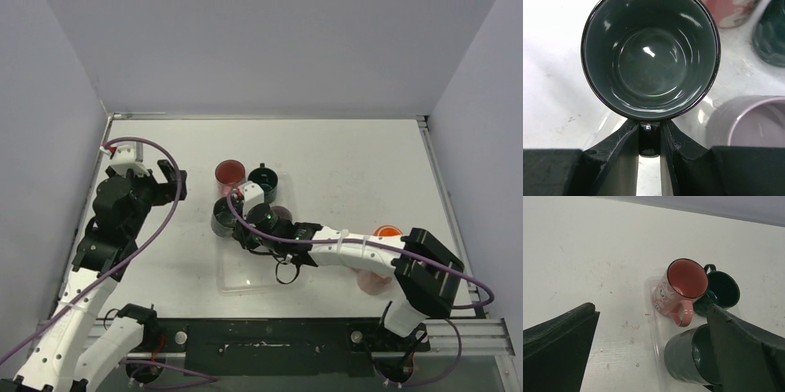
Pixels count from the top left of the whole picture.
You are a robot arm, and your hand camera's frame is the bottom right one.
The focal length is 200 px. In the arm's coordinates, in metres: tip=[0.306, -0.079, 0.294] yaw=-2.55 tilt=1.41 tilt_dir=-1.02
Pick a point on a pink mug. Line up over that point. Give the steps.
Pink mug: pixel (684, 282)
Spot straight below the gripper: (615, 362)
Error right in the picture: about 0.130 m
Error up in the picture: about 0.170 m
Picture right, in the arm's axes = (cos(yaw), sin(yaw)) = (cos(-2.55), sin(-2.55)) = (-0.830, -0.558)
Picture up, in the arm's axes = (-sin(yaw), cos(yaw)) = (0.558, -0.830)
Move = error right * picture right + error up * picture up = 0.130 * (-0.830, -0.558) + 0.170 * (0.558, -0.830) = (-0.013, -0.214) m
Goal = tip + move = (0.306, -0.079) + (-0.013, -0.214) = (0.293, -0.293) m
Distance to move = sqrt((-0.013)^2 + (-0.214)^2) = 0.214 m
Already lined up (within 0.02 m)? 0.214 >= 0.02, so no
